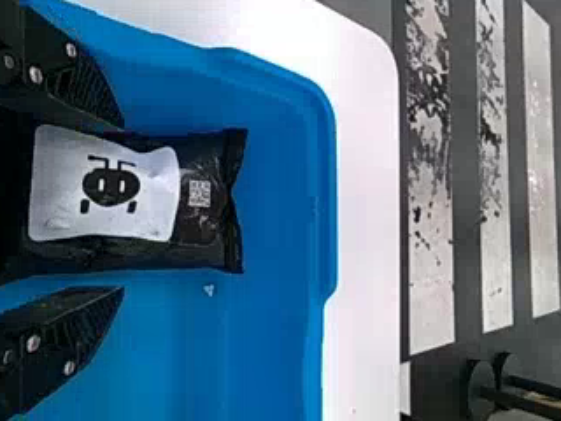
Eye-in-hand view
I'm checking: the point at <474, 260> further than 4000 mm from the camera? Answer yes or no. No
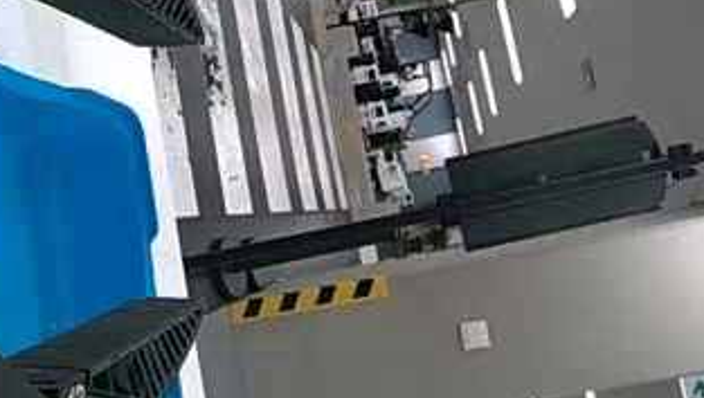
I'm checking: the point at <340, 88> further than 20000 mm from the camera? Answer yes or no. No
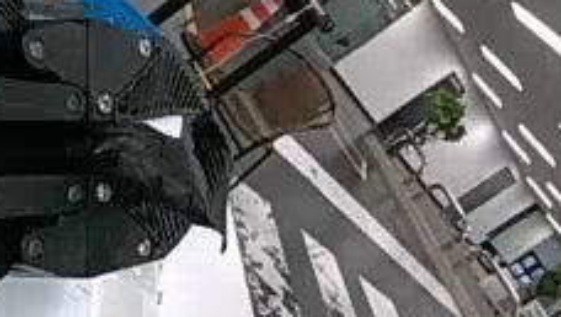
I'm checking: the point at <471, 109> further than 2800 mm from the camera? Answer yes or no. Yes
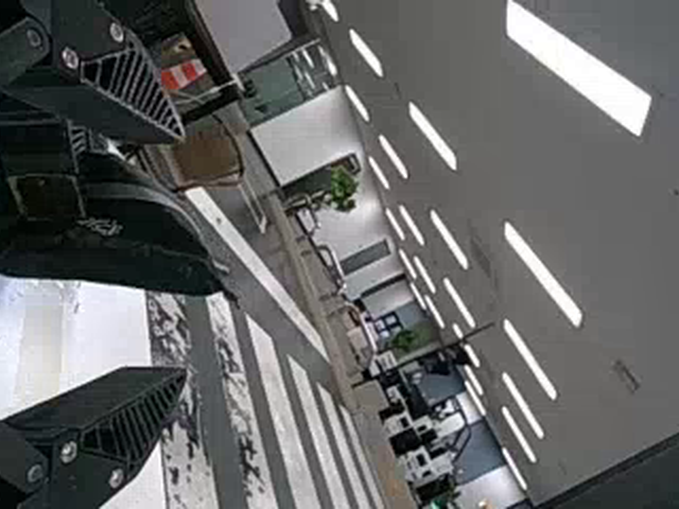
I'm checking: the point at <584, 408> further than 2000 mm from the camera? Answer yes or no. Yes
